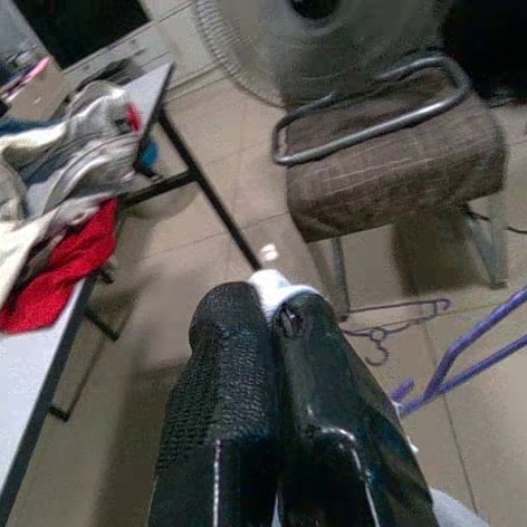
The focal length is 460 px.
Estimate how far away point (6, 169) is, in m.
0.536
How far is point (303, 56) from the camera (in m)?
0.899
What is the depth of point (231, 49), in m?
0.905
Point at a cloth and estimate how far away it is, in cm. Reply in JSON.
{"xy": [35, 307], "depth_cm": 47.1}
